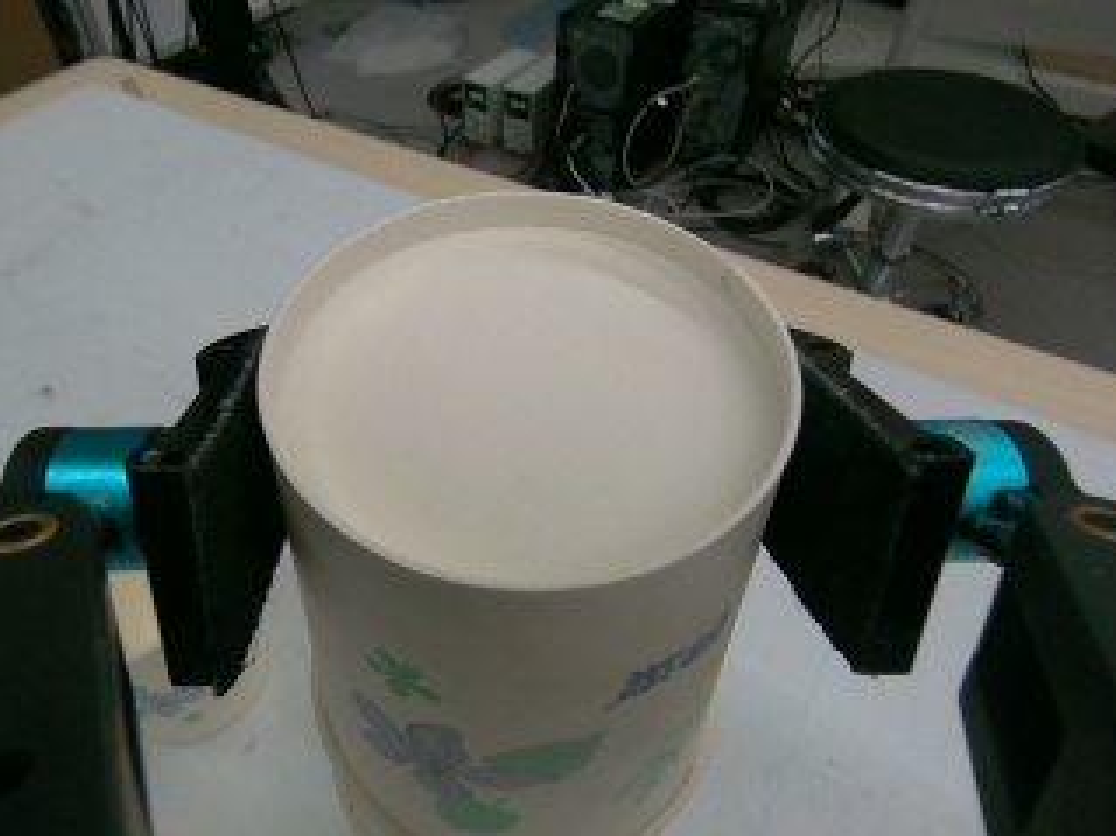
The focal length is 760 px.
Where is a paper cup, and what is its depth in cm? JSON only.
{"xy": [530, 376], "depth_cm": 9.3}
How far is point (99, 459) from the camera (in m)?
0.09
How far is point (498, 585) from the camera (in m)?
0.07
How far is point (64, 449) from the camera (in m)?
0.09
